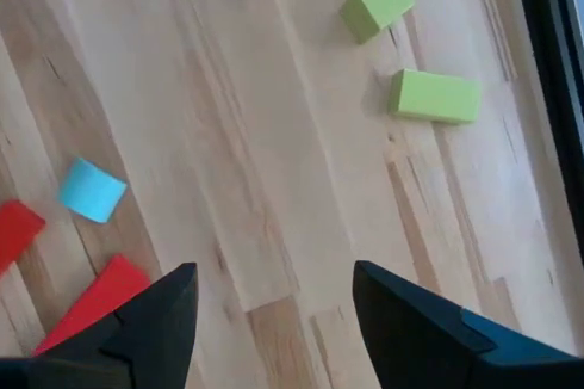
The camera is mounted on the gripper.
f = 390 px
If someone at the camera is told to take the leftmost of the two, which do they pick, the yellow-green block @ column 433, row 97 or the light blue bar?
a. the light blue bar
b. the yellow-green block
a
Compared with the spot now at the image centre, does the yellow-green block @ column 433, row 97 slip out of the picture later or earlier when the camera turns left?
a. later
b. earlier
b
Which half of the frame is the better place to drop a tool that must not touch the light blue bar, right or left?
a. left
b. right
b
